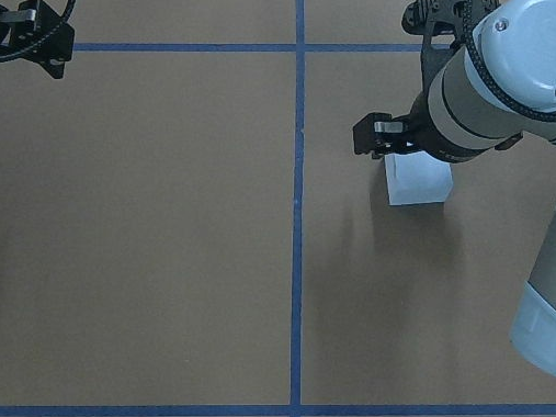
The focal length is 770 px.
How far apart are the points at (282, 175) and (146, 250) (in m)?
0.17
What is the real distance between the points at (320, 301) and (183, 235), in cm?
16.2
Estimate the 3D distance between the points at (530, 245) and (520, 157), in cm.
9.9
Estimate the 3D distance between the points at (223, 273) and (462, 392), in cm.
27.0
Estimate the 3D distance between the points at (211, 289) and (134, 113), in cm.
22.0
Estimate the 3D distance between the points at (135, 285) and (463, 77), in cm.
44.3
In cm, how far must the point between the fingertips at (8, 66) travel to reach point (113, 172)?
20.3
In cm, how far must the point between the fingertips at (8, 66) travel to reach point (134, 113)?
20.6
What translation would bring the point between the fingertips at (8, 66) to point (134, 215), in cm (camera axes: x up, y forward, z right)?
-14.6, 15.1, 7.5
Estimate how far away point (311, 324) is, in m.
0.79
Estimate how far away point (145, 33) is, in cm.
90.1
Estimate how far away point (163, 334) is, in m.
0.78
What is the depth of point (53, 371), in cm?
76.6
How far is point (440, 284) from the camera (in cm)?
80.2
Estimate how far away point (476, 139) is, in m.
0.58
